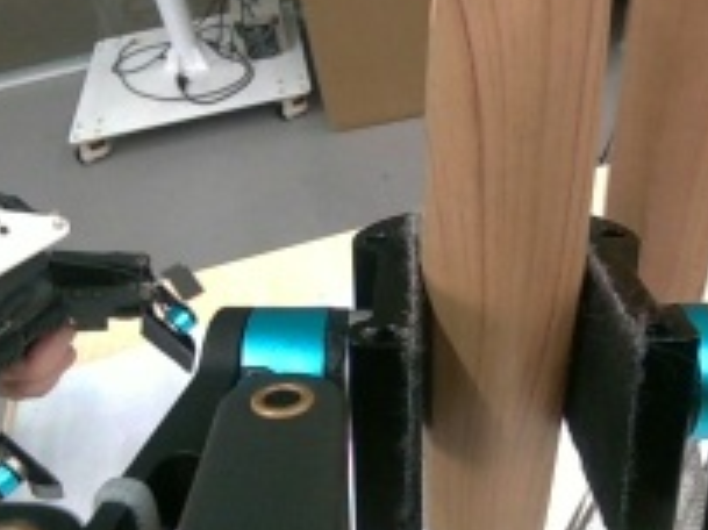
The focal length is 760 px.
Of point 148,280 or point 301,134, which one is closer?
point 148,280

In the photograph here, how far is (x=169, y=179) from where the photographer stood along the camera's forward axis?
200.7cm

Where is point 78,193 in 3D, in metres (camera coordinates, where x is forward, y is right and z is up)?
(2.028, -0.711, 0.187)

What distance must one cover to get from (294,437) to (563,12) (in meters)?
0.047

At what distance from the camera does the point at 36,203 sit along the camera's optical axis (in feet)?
6.634

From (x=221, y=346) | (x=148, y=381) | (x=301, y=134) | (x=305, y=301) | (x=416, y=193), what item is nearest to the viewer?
(x=221, y=346)

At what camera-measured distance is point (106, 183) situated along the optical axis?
6.700ft

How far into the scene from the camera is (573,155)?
0.078 metres

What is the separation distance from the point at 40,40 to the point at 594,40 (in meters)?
2.793

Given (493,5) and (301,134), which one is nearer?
(493,5)

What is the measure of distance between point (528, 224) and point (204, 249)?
1714 mm

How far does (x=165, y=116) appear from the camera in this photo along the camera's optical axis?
210.7 centimetres

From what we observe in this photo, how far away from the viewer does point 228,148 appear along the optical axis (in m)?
2.064

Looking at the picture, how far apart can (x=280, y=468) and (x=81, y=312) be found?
412mm

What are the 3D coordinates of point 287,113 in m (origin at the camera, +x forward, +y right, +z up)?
(2.096, -0.177, 0.417)

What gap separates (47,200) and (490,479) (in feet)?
6.918

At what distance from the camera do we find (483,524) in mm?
106

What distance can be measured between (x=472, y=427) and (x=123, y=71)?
2459 millimetres

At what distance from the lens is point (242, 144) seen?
207.0 centimetres

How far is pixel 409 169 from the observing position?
6.063 feet

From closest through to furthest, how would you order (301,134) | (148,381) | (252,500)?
(252,500) < (148,381) < (301,134)

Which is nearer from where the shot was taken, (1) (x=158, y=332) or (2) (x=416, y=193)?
(1) (x=158, y=332)

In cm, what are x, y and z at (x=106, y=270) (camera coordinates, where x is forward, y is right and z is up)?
(43.6, -13.7, -0.3)
